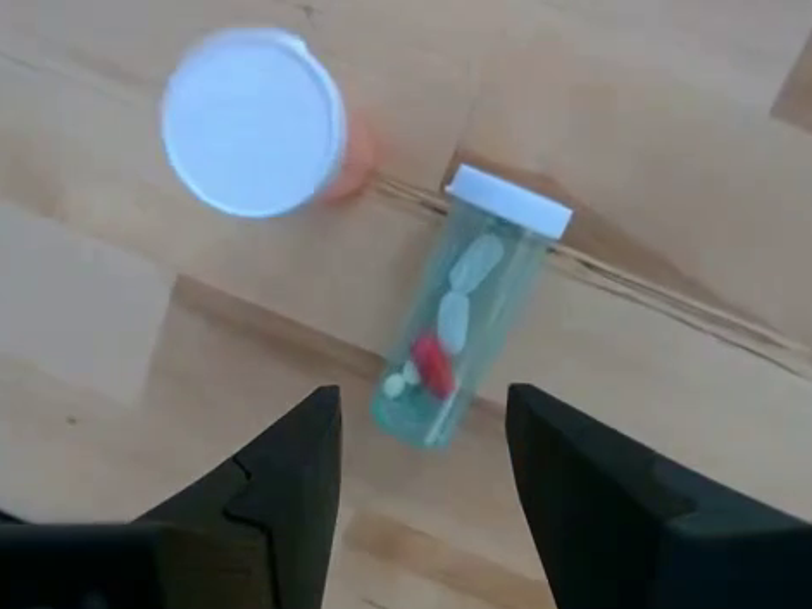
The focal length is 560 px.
Q1. If the pink bottle at (262, 125) were slid straight toward the green bottle at (459, 328), would it move right or left across the image?
[a] right [b] left
A1. a

Q2. To check whether a tray fits between them, you run a ruler from the pink bottle at (262, 125) toward the green bottle at (459, 328). Which way in the picture does it point, left or right?
[a] left [b] right
A2. b

